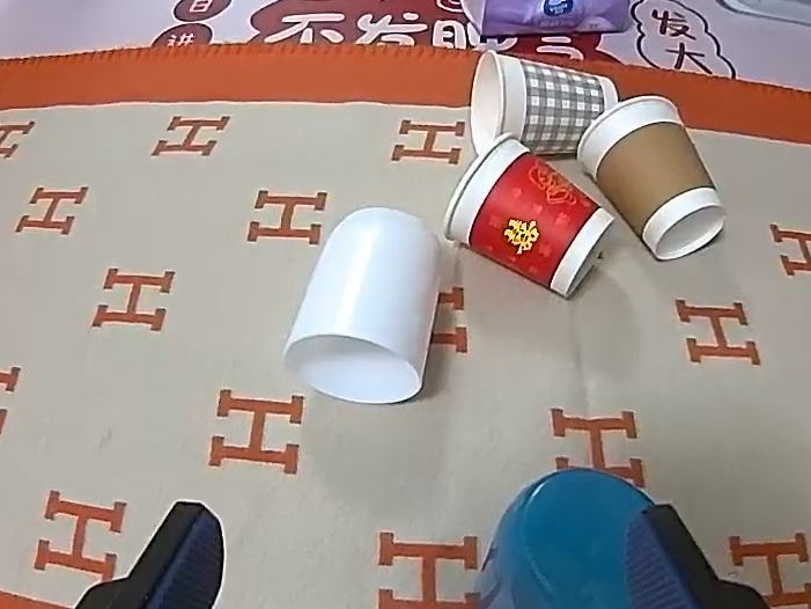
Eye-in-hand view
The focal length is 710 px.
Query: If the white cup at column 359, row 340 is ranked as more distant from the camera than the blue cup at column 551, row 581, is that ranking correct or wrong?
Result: correct
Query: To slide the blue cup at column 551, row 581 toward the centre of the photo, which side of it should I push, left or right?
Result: right
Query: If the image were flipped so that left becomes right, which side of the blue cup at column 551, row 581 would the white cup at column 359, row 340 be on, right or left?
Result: right
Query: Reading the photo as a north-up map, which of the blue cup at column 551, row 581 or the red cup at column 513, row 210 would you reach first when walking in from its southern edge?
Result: the blue cup
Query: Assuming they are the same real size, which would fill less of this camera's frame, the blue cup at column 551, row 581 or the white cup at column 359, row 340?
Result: the white cup
